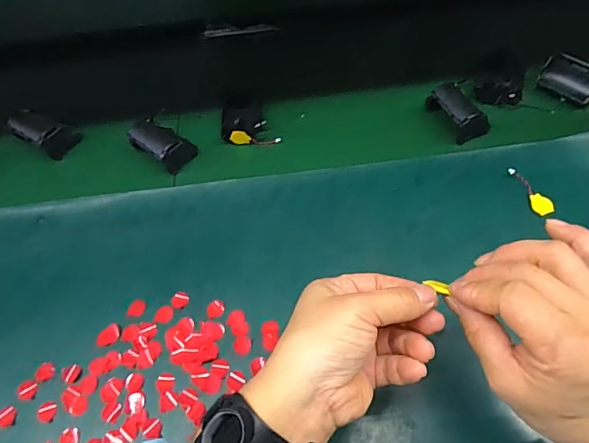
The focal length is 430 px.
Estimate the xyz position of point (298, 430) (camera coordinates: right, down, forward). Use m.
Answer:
(0.002, 0.112, 0.232)

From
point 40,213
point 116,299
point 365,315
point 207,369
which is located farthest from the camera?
point 40,213

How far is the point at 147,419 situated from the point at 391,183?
328mm

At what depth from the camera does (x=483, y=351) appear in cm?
25.9

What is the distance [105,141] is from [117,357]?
13.41 inches

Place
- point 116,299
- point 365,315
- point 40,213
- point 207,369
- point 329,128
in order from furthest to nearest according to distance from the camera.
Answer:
point 329,128
point 40,213
point 116,299
point 207,369
point 365,315

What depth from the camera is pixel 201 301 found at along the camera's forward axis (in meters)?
0.412

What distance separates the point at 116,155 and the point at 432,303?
1.674ft

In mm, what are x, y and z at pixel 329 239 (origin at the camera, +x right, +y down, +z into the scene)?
(36, 19, 447)

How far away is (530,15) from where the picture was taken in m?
0.726

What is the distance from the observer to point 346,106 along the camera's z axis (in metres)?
0.552

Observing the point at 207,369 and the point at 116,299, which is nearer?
the point at 207,369

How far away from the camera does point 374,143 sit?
21.42 inches

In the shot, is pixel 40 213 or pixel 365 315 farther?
pixel 40 213

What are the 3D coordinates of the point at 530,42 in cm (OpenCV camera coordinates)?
(40.9, -30.9, 74.7)

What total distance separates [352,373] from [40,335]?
0.321 meters

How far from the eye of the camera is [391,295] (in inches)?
10.19

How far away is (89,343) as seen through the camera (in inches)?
15.65

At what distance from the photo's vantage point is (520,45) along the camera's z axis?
755 mm

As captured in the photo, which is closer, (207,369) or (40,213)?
(207,369)

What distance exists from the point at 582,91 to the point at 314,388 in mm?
509

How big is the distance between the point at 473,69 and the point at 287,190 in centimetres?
56.6

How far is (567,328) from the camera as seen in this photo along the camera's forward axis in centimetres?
21.9
